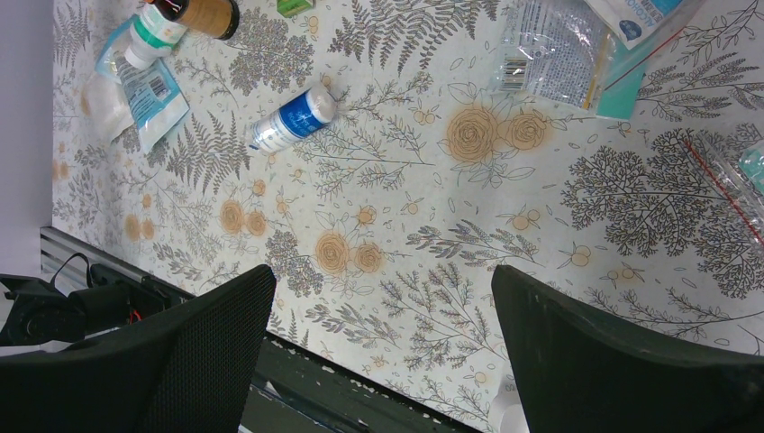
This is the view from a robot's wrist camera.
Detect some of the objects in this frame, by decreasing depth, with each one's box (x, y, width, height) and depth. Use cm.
- white cylindrical object: [124, 43, 33, 27]; 48.3 cm
- blue and white packet: [89, 15, 100, 138]; 47.4 cm
- white and green bottle: [124, 4, 63, 66]; 45.2 cm
- white cylindrical object: [245, 85, 91, 69]; 34.2 cm
- clear plastic bag: [489, 0, 126, 110]; 25.4 cm
- clear plastic bag: [603, 0, 101, 91]; 24.0 cm
- clear plastic bag: [680, 131, 84, 128]; 23.3 cm

